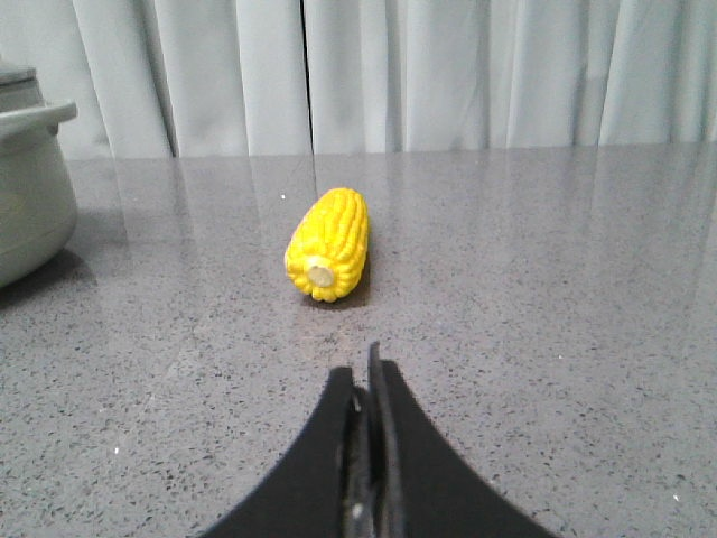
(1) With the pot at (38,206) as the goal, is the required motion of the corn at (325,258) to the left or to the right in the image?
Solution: left
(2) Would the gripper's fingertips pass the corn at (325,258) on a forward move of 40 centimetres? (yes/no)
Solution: yes
